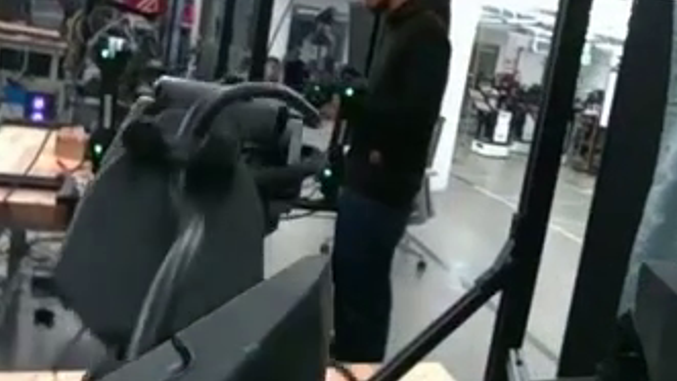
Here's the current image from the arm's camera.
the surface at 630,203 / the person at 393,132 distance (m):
1.2
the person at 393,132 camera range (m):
2.2
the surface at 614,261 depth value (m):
2.7
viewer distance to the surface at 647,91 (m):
2.7
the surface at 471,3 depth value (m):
4.8
